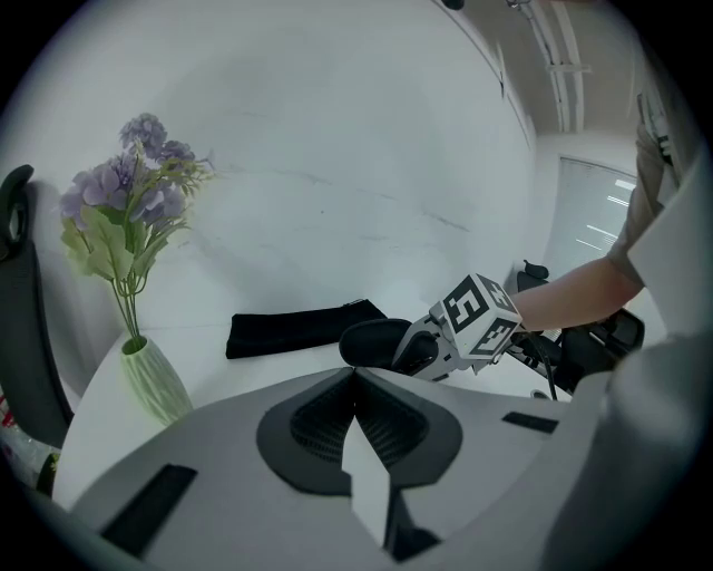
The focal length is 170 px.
(1) Guess how far the case at x=373, y=339 is from the lens.
(1) 23.0 in (2) 11.7 in (3) 6.0 in
Solution: 2
(2) how far apart the case at x=373, y=339 and the spot at x=446, y=371
(1) 5.4 in (2) 2.6 in
Solution: 1
(3) The spot at x=353, y=231 — depth?
(1) 7.8 in (2) 15.2 in (3) 4.0 in (4) 2.0 in
Solution: 2
